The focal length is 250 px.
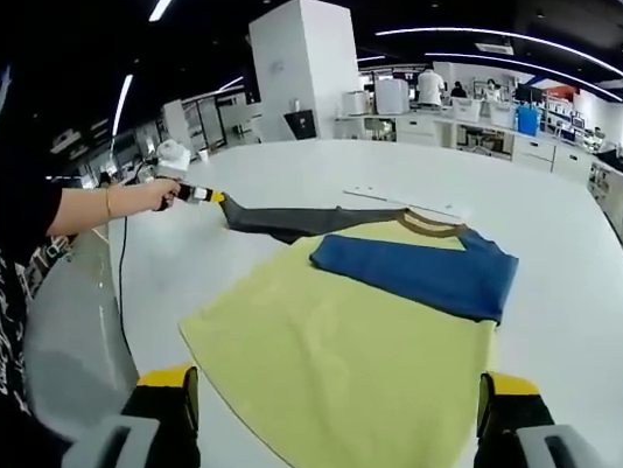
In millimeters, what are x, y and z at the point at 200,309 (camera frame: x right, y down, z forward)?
(-171, 110, 331)

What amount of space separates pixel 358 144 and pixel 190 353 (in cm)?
107.5

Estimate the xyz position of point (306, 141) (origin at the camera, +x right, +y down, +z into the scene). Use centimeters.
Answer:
(-3.8, -53.7, 135.8)

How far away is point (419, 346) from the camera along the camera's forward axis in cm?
21.9

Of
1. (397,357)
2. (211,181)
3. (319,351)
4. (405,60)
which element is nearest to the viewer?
(397,357)

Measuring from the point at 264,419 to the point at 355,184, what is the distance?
57.0cm

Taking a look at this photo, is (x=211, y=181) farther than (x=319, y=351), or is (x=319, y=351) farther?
(x=211, y=181)

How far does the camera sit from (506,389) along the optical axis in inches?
2.50

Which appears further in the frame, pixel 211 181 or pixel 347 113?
pixel 347 113

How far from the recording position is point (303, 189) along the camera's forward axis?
665 mm

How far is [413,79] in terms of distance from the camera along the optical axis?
3.86m

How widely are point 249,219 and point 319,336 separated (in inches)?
14.32

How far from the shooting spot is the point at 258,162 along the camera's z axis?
3.631 feet

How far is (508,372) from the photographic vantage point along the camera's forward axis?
158 millimetres

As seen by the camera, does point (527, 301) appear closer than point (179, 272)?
Yes

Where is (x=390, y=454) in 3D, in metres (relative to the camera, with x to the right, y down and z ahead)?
(0.060, 0.180, 0.132)

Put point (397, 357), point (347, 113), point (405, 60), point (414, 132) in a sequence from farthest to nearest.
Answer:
1. point (405, 60)
2. point (347, 113)
3. point (414, 132)
4. point (397, 357)

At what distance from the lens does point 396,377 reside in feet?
0.64

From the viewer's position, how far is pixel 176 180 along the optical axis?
42.4cm

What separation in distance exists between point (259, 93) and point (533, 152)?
3.16 meters

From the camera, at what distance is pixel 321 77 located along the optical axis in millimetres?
2382

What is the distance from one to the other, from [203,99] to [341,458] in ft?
22.01

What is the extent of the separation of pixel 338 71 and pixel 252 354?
312.1cm
